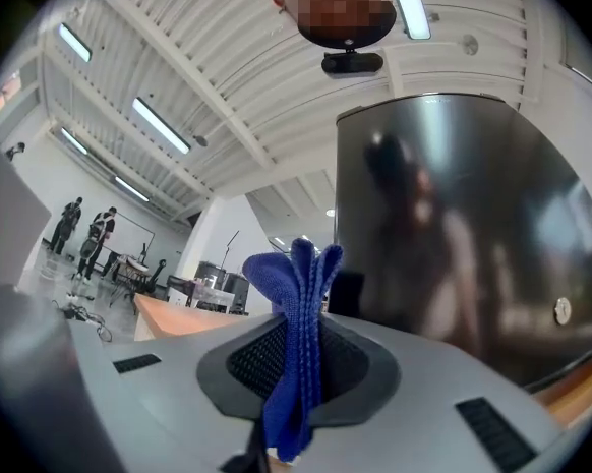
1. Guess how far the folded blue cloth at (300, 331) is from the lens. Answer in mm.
It's 84 mm away.
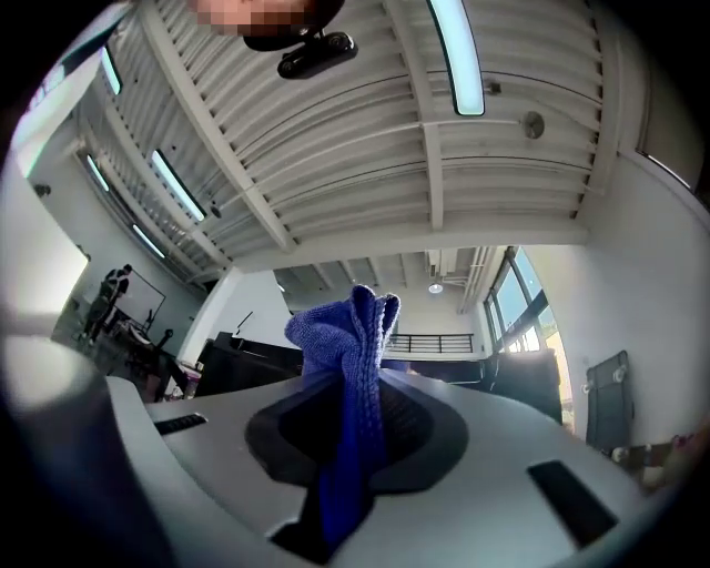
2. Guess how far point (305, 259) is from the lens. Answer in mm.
It's 2189 mm away.
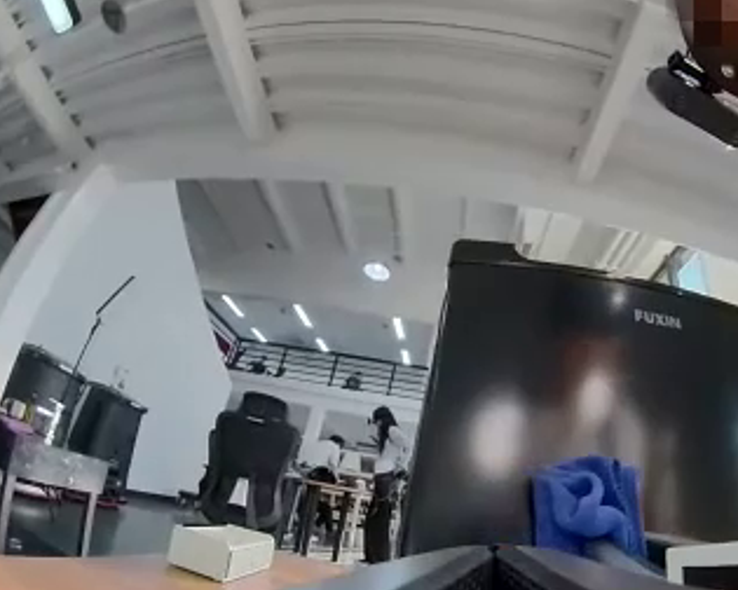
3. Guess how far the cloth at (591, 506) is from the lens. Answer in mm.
It's 159 mm away.
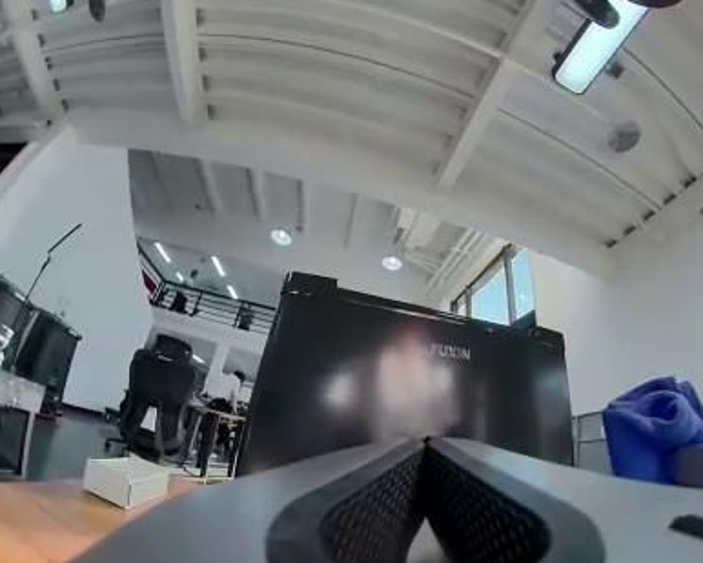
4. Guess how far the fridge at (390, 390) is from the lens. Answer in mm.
It's 276 mm away.
